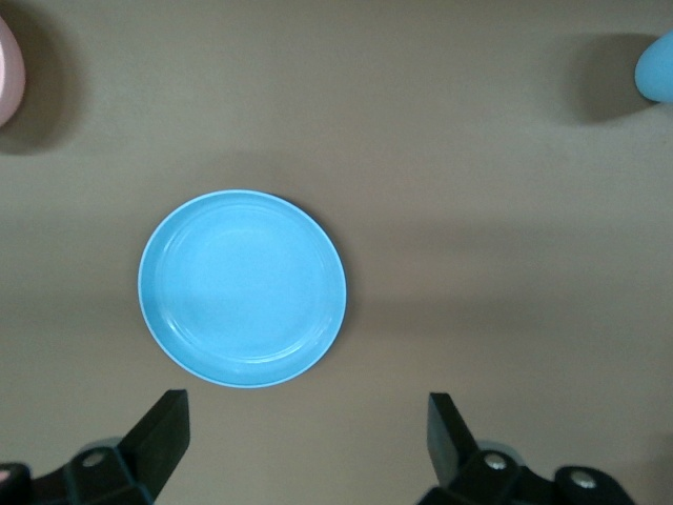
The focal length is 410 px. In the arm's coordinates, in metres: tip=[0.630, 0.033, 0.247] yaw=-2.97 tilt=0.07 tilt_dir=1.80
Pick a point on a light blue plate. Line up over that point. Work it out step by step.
Light blue plate: at (242, 279)
Going straight down, the gripper lands at: (324, 268)
Gap right in the picture ~ -0.083 m
Gap up in the picture ~ -0.012 m
Picture right, in the arm's axes = (cos(yaw), sin(yaw)) = (cos(-2.97), sin(-2.97)) = (-0.985, -0.171)
Picture up, in the arm's axes = (-sin(yaw), cos(yaw)) = (0.171, -0.985)
Move = gap right * picture right + gap up * picture up = -0.083 * (-0.985, -0.171) + (-0.012) * (0.171, -0.985) = (0.080, 0.026) m
New position = tip + move = (0.630, 0.033) + (0.080, 0.026) = (0.710, 0.059) m
Length of the move = sqrt(0.080**2 + 0.026**2) = 0.084 m
Lined up already (within 0.02 m)? 0.084 >= 0.02, so no
